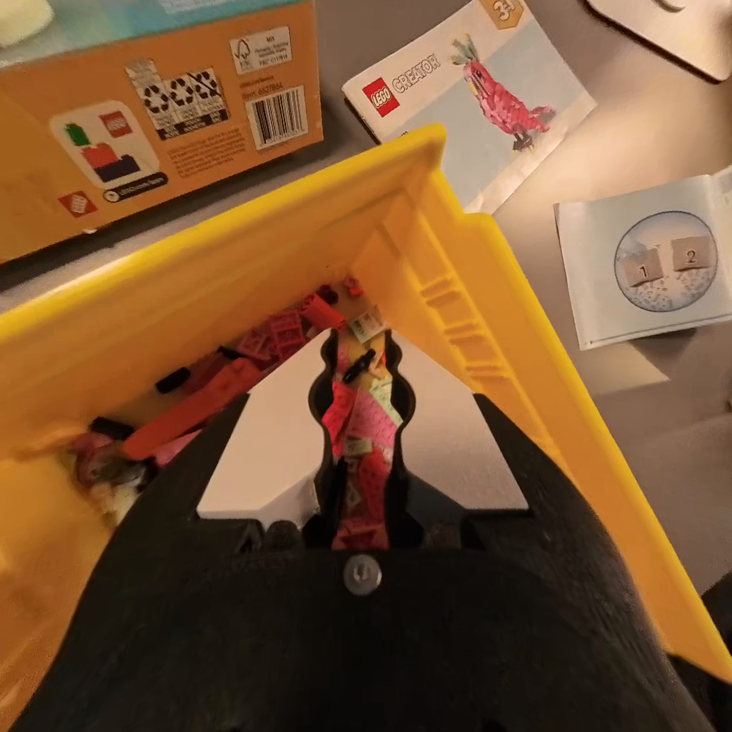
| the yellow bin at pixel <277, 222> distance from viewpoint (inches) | 3.7 |
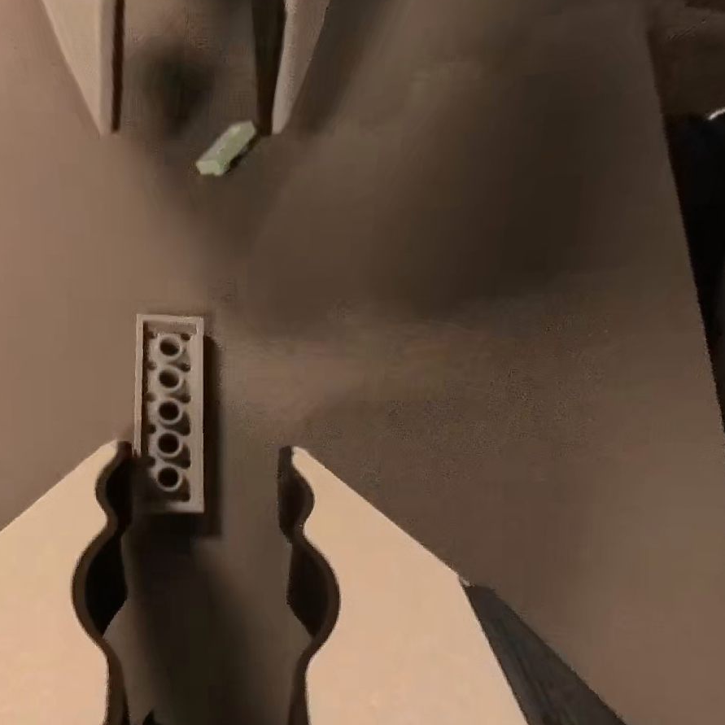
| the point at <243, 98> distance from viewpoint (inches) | 7.8 |
